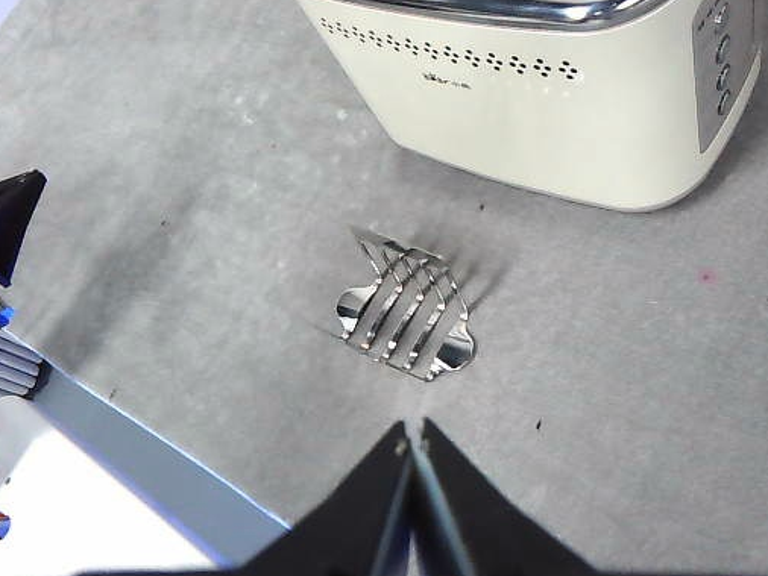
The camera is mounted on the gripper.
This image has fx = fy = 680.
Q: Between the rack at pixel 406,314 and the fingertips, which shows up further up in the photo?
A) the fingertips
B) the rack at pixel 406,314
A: B
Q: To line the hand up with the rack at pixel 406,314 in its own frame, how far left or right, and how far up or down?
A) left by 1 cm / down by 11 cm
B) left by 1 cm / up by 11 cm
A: A
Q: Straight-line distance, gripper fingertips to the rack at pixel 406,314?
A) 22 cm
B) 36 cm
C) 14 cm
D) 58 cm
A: B
